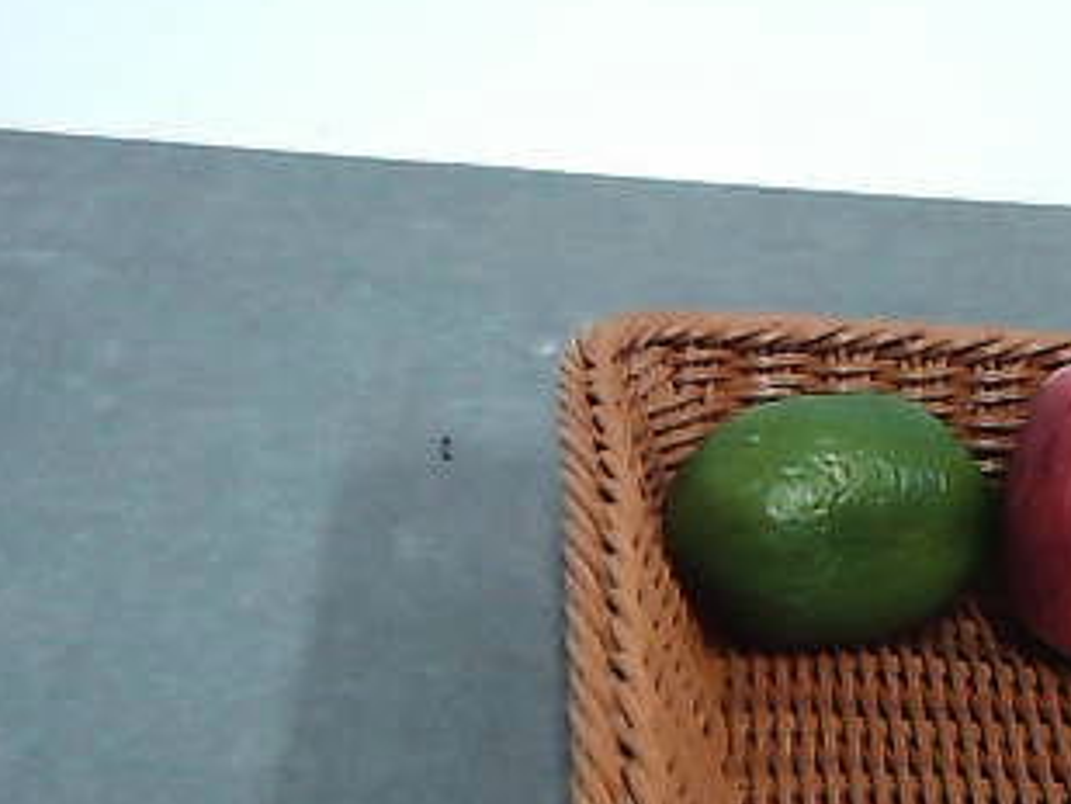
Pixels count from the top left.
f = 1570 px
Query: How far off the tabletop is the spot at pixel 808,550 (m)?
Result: 0.047m
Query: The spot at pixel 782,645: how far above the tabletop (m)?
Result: 0.019m
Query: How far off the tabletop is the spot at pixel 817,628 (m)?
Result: 0.026m
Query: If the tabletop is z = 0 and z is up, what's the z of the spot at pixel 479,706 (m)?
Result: 0.000m
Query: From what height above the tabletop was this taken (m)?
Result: 0.213m
